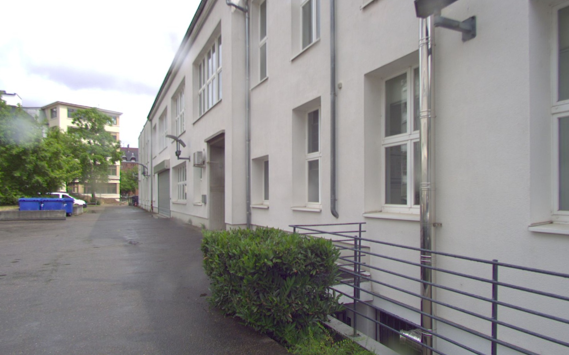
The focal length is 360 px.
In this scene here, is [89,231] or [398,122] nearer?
[398,122]

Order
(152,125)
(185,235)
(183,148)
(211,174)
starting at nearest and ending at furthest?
(185,235), (211,174), (183,148), (152,125)

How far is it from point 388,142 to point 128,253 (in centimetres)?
691

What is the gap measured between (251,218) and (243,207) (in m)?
0.44

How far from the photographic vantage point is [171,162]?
22.6 m

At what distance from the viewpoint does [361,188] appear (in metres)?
6.56

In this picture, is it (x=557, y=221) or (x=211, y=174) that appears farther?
(x=211, y=174)

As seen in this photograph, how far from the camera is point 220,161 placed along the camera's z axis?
14.4m

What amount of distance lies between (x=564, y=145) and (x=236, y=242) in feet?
28.2

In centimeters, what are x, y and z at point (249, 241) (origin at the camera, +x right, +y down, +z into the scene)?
(-109, 191, 1113)

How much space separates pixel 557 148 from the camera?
4087 mm

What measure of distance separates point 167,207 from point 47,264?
55.3 ft

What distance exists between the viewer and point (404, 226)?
5.56 m

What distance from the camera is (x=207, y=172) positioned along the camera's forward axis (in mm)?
14311

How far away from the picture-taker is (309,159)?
357 inches

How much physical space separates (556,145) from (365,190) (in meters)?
2.86

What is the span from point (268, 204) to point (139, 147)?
39.1 meters

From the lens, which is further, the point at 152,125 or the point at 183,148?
the point at 152,125

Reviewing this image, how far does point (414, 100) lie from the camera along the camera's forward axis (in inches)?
236

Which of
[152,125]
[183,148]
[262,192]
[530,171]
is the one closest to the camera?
[530,171]

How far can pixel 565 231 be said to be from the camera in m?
3.67

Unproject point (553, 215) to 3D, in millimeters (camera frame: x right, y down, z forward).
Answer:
(2929, 402, 4039)

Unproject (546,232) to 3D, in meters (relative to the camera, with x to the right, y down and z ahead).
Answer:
(2.70, 0.55, 3.80)
